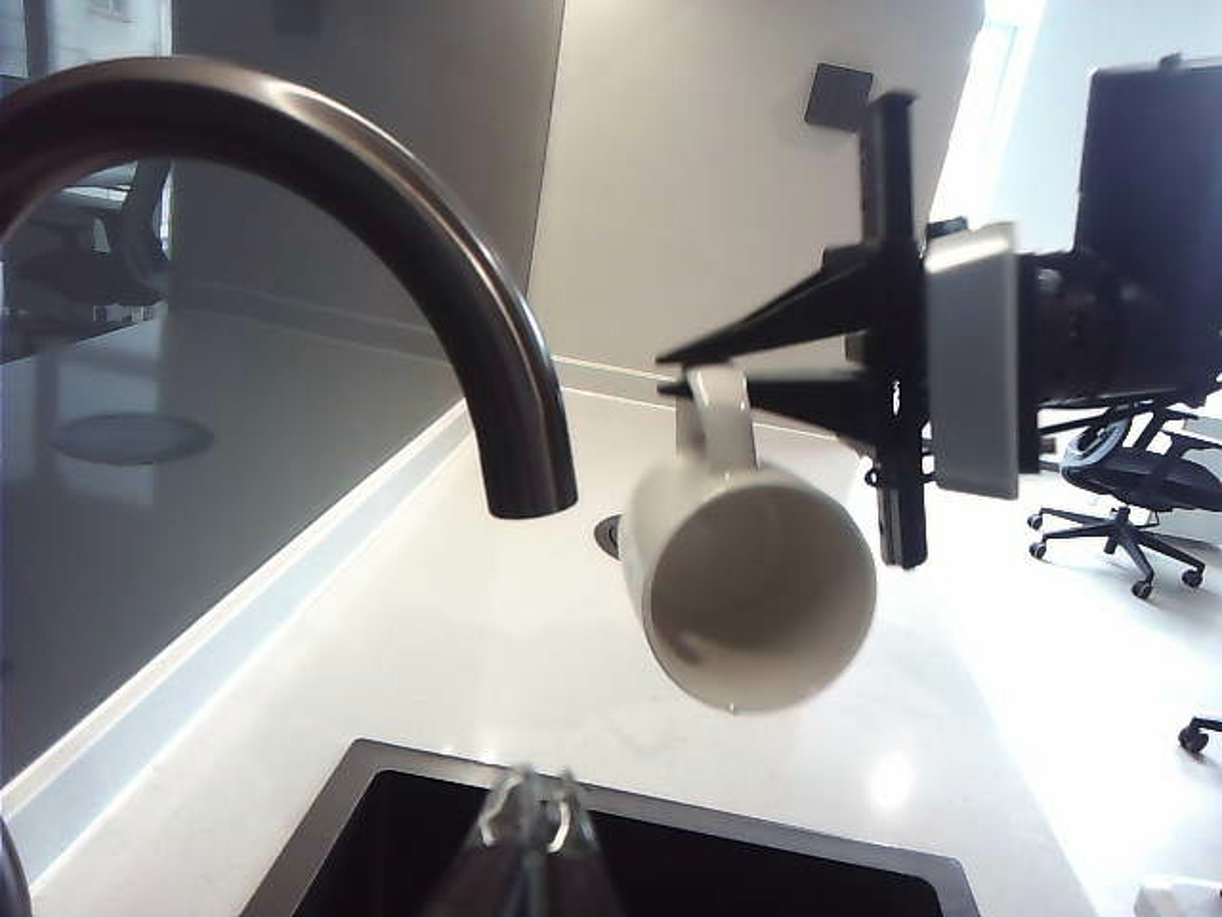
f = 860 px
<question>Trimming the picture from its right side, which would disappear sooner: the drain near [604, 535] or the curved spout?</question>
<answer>the drain</answer>
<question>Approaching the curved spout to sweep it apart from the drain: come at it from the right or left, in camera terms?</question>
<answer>right</answer>
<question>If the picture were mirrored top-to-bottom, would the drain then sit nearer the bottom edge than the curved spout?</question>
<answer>no</answer>
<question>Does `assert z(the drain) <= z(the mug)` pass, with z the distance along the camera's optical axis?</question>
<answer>no</answer>
